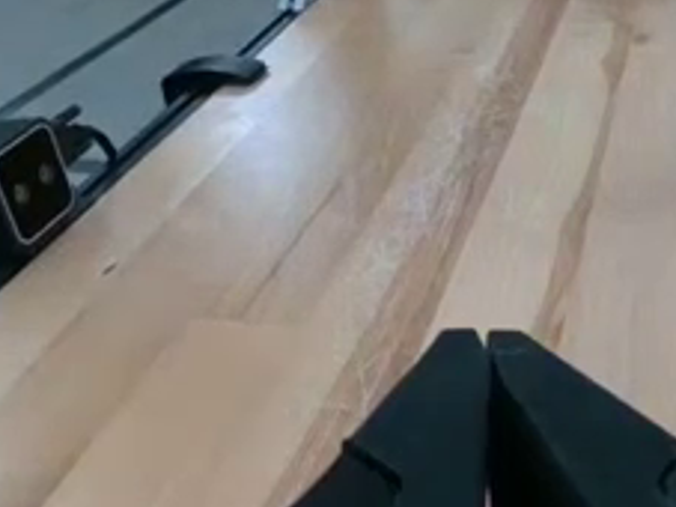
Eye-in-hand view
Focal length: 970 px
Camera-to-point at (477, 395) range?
0.085 meters

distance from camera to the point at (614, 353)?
0.331 meters

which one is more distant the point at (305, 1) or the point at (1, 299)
The point at (305, 1)

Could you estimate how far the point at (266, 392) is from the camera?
0.337 meters

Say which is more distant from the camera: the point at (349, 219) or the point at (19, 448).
The point at (349, 219)

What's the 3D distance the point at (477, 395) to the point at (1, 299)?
0.354 meters

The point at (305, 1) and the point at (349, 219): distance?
0.315 meters

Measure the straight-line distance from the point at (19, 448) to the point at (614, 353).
0.204 meters

